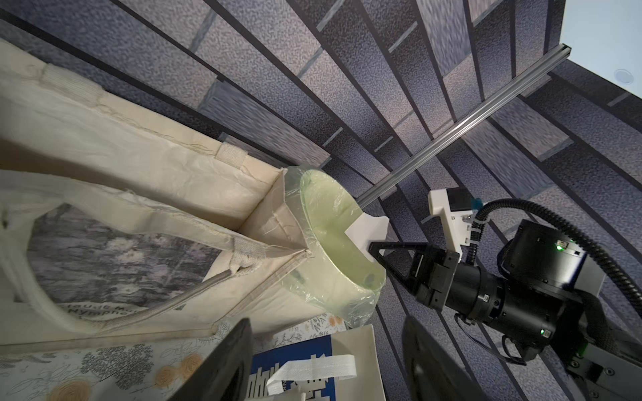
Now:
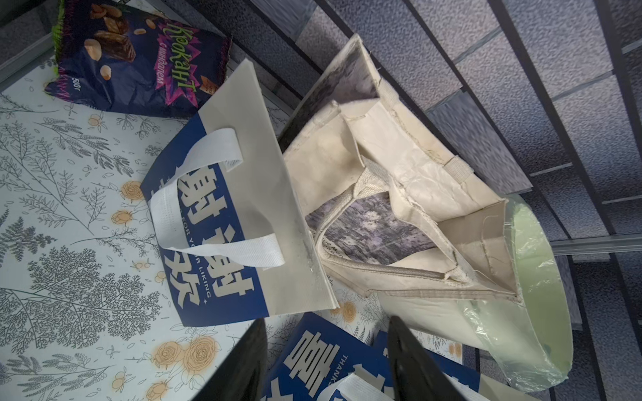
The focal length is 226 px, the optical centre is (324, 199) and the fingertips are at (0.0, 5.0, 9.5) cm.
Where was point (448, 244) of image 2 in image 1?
[227, 233]
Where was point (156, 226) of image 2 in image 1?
out of view
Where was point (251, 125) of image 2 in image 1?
out of view
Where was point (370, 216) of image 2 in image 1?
[119, 245]
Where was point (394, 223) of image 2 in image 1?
[161, 239]
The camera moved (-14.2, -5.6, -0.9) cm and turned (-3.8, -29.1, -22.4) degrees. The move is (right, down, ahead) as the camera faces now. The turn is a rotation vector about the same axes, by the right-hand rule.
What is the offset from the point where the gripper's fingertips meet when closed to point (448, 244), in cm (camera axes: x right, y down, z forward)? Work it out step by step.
Match in image 1: (227, 233)
Lens distortion: small
Without the rotation = (227, 233) rotated by (3.8, 29.1, 22.4) degrees = (342, 201)
Shift in x = 342 - 448 = -106 px
Pixels from centre = 342 - 324 = 18 px
Depth = (focal length * move right - pixels from centre * move ahead) / shift = (226 * (-14.2) - 18 * (-0.9)) / (-106) = (-3209.2 - (-16.2)) / (-106) = -3193 / (-106) = 30.1 cm
Right of the camera ~ 16.6 cm
Down from the camera ~ 5.6 cm
From the fingertips = (right, down, depth) - fingertips = (16.6, 5.6, 30.1) - (0.0, 5.0, 9.5) = (16.6, 0.6, 20.6) cm
Would closing now pinch that exact spot? no
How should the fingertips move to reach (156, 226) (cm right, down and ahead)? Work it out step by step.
Match in image 1: out of view, so can't triangulate
Estimated depth ~ 23.2 cm
Right of the camera = (x - centre x) * depth / focal length = (156 - 324) * 23.2 / 226 = -17.2 cm
Down from the camera = (y - centre y) * depth / focal length = (226 - 199) * 23.2 / 226 = 2.8 cm
From the fingertips = (right, down, depth) - fingertips = (-17.2, 2.8, 23.2) - (0.0, 5.0, 9.5) = (-17.2, -2.2, 13.7) cm
Would closing now pinch that exact spot? no
